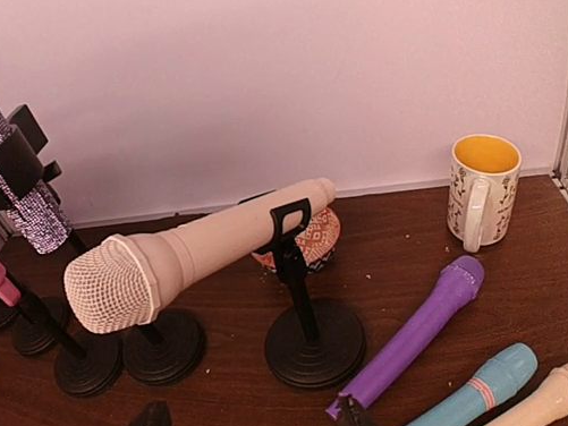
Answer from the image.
1. To tow the close stand at (x=164, y=350) further from the centre of the photo, which side of it should the rope be tied to, left or right?
left
2. If the picture stays fixed, which way must the frame move to put the close stand at (x=164, y=350) in the centre, left or right?
left
